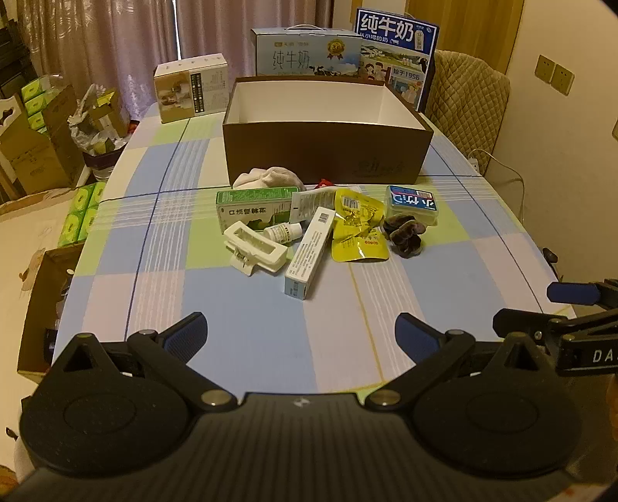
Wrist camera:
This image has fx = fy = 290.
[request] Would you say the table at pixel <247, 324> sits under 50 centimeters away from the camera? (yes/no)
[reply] yes
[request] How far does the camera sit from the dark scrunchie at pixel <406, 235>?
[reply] Depth: 36.4 centimeters.
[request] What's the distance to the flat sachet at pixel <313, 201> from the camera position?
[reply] 39.4 centimeters or so.
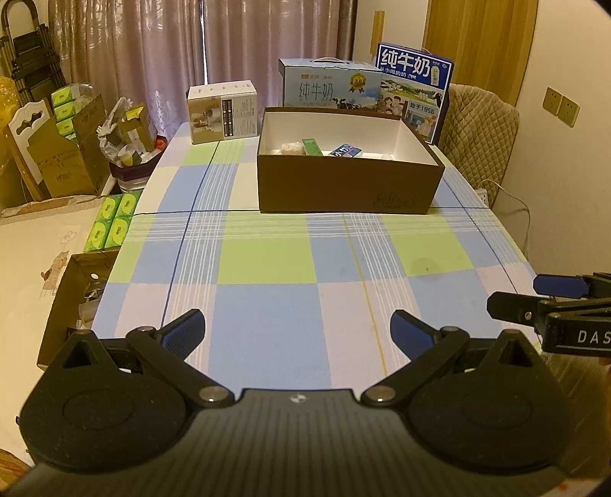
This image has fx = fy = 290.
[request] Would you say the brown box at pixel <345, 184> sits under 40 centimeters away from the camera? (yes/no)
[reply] no
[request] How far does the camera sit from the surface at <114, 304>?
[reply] Depth: 36.0 centimeters.
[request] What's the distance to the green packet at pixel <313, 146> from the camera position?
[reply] 59.8 centimeters or so.
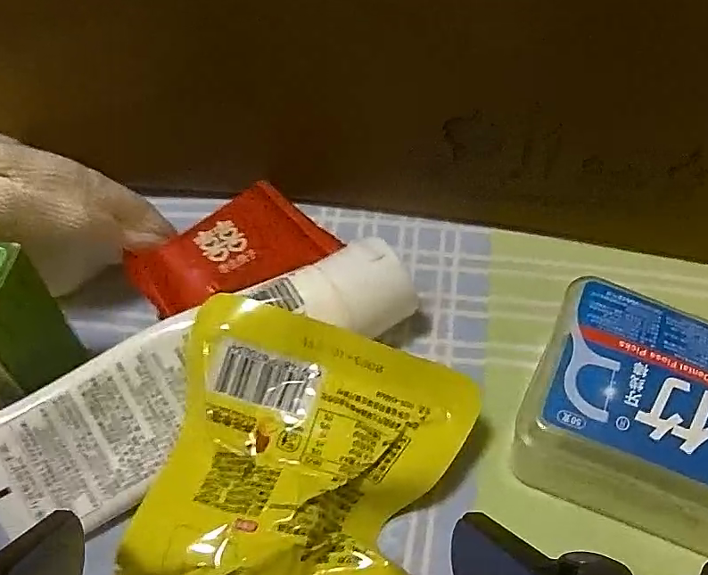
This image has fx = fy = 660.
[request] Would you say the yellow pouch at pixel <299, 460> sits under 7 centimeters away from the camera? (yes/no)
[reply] no
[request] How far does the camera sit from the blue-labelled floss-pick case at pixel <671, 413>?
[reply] Depth: 15.2 centimeters.
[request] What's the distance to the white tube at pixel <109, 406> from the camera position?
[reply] 17.6 centimeters or so.
